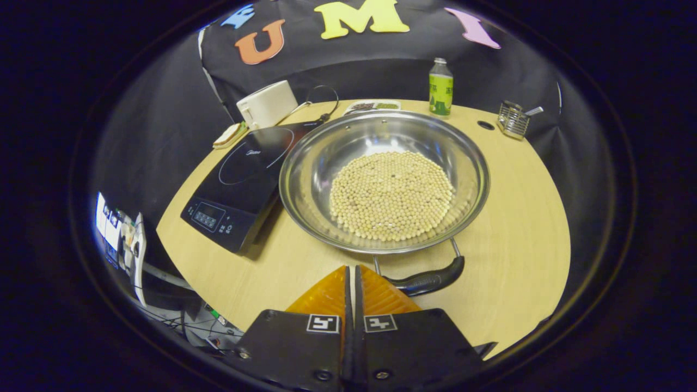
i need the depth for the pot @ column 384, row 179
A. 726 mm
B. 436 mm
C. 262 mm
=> C
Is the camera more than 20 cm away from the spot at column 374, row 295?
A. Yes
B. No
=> B
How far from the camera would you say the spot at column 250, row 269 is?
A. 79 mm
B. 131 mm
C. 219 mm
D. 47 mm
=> C
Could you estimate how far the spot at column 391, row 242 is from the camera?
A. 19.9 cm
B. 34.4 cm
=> A
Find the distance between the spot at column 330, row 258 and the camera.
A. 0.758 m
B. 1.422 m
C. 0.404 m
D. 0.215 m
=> D
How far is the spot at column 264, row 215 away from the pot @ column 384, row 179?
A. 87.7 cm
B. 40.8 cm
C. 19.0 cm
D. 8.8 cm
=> C
